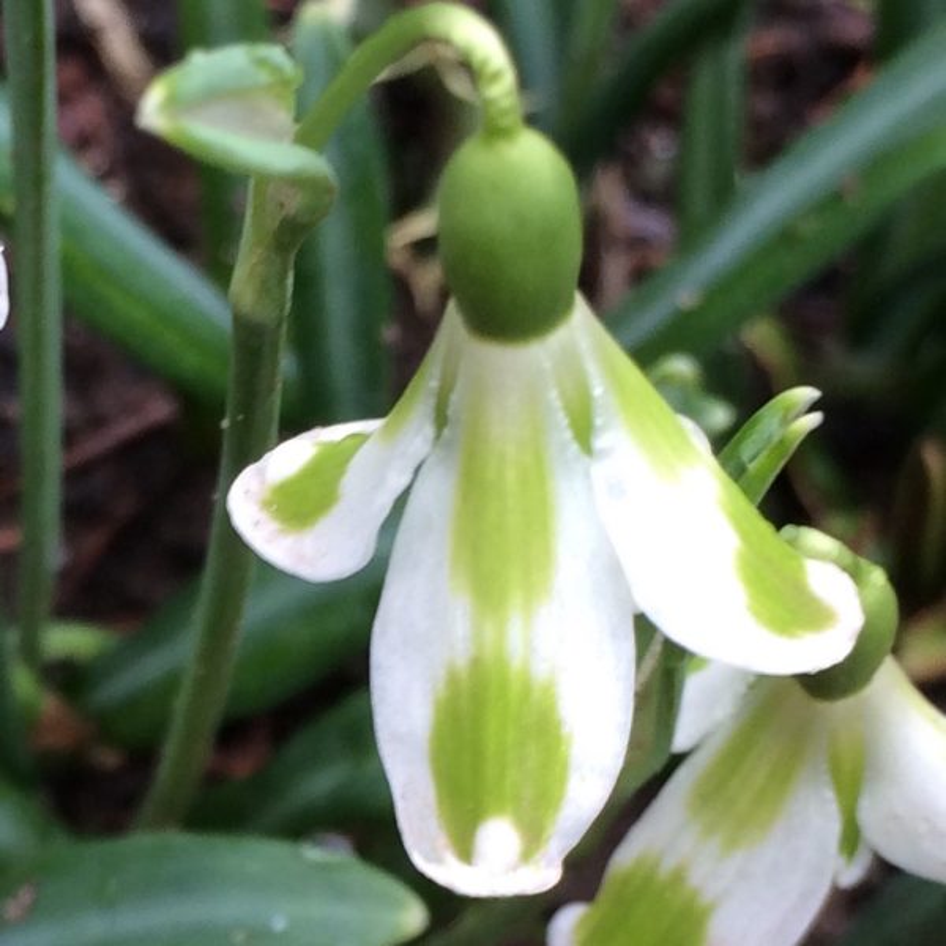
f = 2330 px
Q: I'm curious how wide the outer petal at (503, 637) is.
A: 1.1cm
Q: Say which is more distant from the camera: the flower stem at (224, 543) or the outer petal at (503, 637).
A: The flower stem
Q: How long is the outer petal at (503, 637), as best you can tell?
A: 2.4cm
